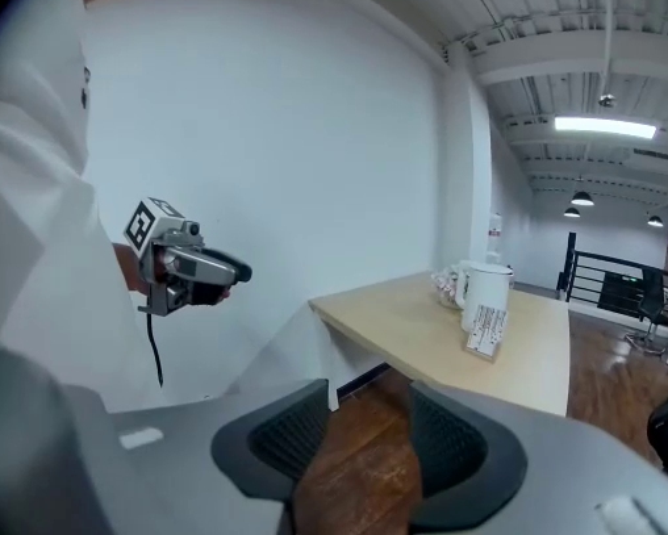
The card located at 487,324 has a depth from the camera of 0.43 meters.
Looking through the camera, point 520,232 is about 2.82 meters away.
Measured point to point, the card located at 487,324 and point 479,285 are 0.14 meters apart.
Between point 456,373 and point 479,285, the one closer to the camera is point 456,373.
